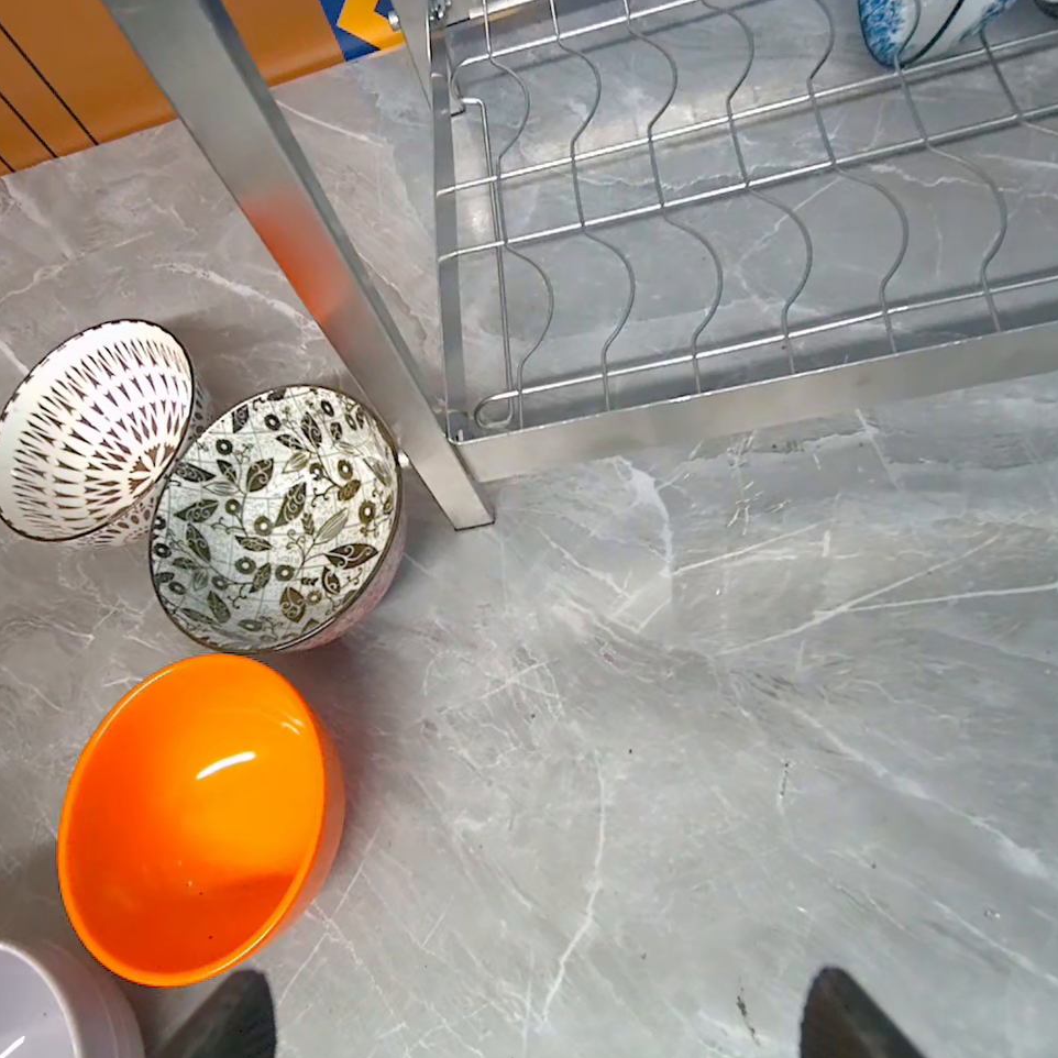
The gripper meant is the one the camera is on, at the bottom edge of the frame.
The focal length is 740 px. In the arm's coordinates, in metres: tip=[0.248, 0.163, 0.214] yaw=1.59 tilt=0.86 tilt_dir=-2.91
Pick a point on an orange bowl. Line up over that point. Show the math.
Orange bowl: pixel (202, 820)
Spot straight below the gripper: (671, 939)
Gap right in the image ≈ -0.191 m
Gap up in the image ≈ 0.041 m
Image right, in the arm's axes = (cos(yaw), sin(yaw)) = (cos(1.59), sin(1.59)) = (-0.019, 1.000)
Image up, in the arm's axes = (-sin(yaw), cos(yaw)) = (-1.000, -0.019)
Move = gap right × image right + gap up × image up = -0.191 × (-0.019, 1.000) + 0.041 × (-1.000, -0.019) = (-0.037, -0.192) m
New position = tip + move = (0.248, 0.163) + (-0.037, -0.192) = (0.211, -0.029) m
Length of the move = √((-0.037)² + (-0.192)²) = 0.196 m
Lined up before the move (within 0.02 m)? 0.196 ≥ 0.02, so no
